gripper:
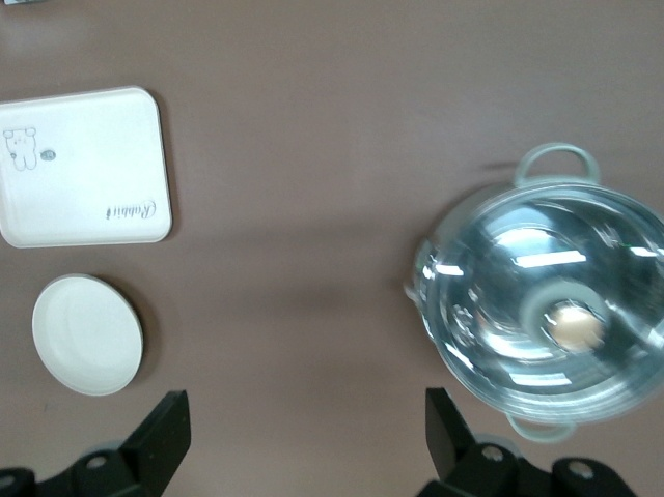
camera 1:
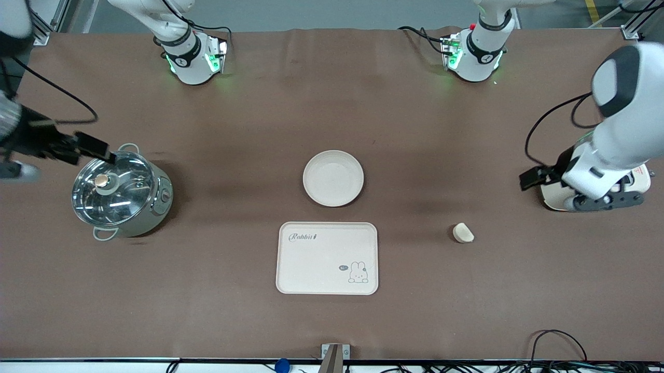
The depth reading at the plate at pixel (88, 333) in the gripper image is 65.5 cm.
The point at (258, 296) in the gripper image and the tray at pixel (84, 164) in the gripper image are 33.2 cm apart.
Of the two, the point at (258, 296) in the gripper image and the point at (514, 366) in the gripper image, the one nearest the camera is the point at (514, 366) in the gripper image.
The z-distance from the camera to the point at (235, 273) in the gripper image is 59.0 cm.
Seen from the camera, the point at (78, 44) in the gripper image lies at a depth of 57.5 cm.
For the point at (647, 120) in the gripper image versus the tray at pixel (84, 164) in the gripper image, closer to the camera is the point at (647, 120) in the gripper image.
